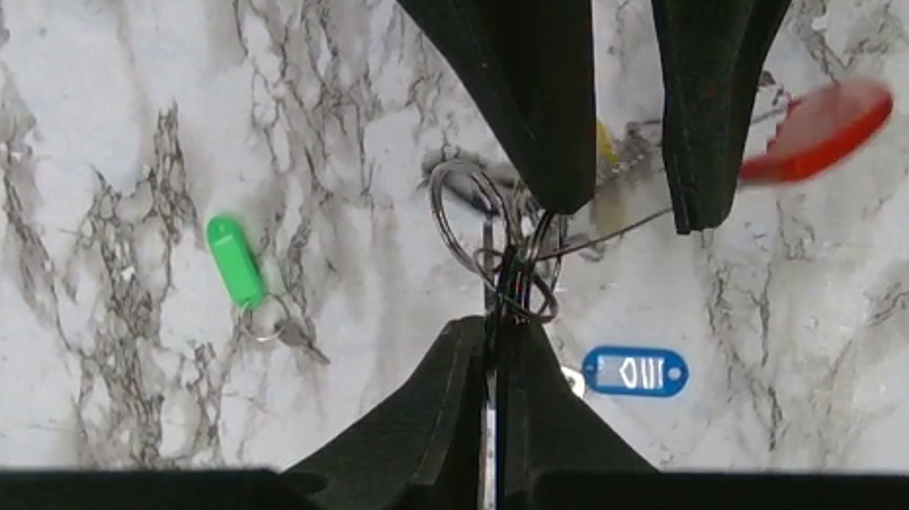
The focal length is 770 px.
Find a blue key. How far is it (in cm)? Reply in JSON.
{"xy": [634, 372], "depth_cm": 35.8}
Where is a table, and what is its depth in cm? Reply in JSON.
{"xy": [96, 155], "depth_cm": 39.2}
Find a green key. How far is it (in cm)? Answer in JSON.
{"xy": [237, 262], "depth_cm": 37.9}
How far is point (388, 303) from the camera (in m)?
0.376
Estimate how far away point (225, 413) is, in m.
0.397
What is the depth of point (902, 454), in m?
0.346
